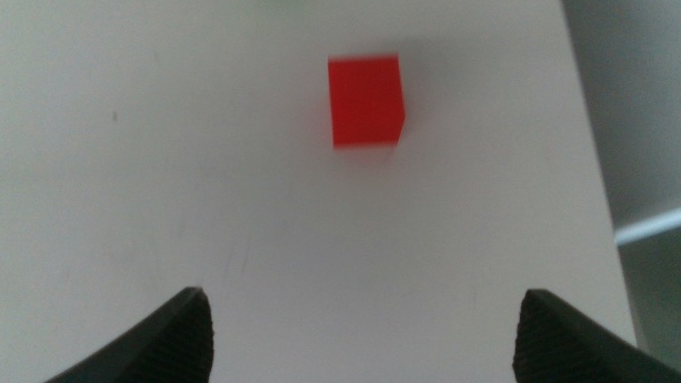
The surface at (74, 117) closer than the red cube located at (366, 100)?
no

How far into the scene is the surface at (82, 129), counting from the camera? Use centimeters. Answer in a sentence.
I'd estimate 38.5 cm.

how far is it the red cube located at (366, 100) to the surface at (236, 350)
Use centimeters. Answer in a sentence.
It's about 18.9 cm.

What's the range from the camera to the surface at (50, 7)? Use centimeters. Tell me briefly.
42.3 cm or so.

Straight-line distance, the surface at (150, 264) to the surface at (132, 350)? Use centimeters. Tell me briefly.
Roughly 28.7 cm.

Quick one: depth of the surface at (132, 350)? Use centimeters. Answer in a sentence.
The camera is 8.5 cm from the surface at (132, 350).

